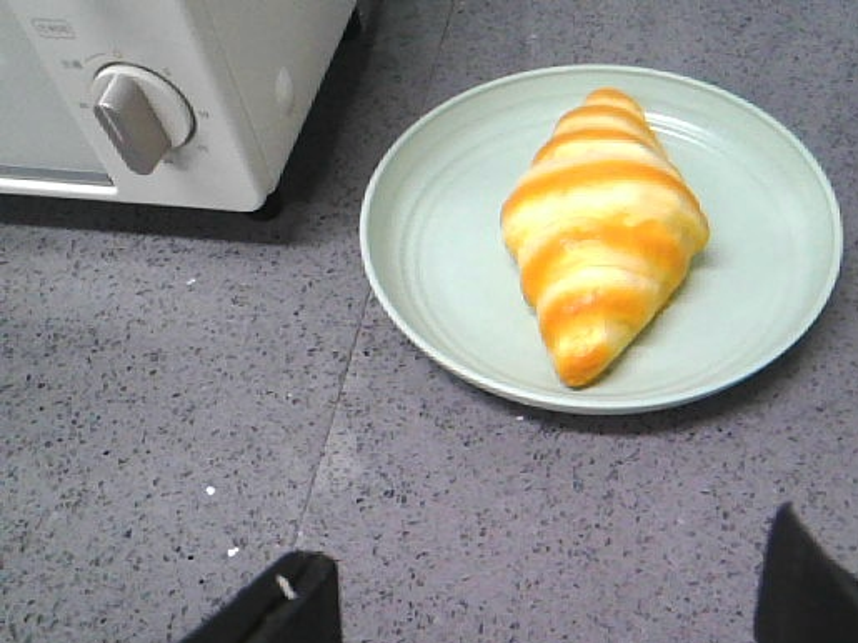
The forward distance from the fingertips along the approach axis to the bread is 8.4 inches.
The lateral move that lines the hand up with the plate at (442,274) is 1.6 inches to the left.
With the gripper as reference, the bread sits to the right.
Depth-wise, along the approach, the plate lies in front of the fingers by 9.8 inches.
